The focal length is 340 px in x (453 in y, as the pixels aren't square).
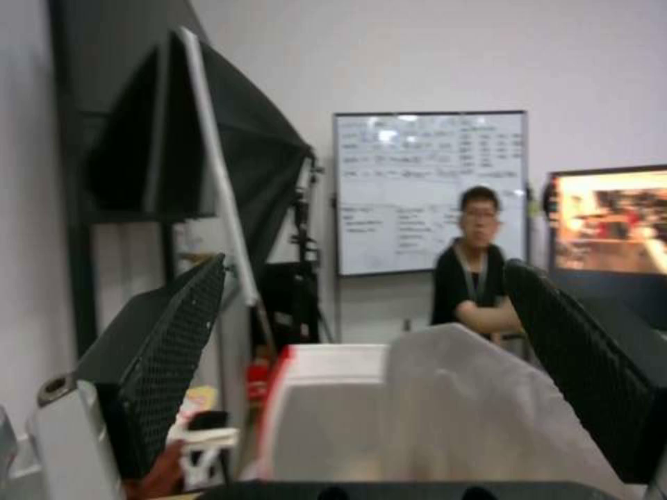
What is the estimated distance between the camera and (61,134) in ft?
2.236

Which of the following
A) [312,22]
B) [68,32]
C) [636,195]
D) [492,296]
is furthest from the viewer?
[312,22]

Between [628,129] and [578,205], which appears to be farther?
[628,129]

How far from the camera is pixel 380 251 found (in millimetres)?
2555

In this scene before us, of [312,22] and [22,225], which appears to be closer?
[22,225]

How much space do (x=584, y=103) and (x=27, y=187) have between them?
3409mm

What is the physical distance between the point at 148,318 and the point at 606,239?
1321mm

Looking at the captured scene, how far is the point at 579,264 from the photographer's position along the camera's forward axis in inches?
42.71

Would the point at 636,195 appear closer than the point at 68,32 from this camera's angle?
No

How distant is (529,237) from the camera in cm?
271.2

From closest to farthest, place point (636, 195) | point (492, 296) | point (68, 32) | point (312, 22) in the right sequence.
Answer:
1. point (68, 32)
2. point (636, 195)
3. point (492, 296)
4. point (312, 22)

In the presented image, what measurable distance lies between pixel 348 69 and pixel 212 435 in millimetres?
2124

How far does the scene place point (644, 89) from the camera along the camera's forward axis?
107.06 inches

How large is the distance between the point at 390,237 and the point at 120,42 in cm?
200.2

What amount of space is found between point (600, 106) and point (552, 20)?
0.654 meters

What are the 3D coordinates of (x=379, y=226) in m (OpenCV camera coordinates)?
(0.337, -0.126, 2.544)

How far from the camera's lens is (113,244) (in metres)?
0.926

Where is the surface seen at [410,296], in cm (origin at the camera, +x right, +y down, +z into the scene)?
(63.1, 30.2, 280.0)

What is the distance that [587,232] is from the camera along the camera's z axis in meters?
1.073

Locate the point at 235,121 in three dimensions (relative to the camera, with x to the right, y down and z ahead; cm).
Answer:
(-33.7, -32.3, 114.6)

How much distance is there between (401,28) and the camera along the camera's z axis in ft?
8.402

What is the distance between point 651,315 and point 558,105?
2.136 metres

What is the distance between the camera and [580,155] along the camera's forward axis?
272.4cm
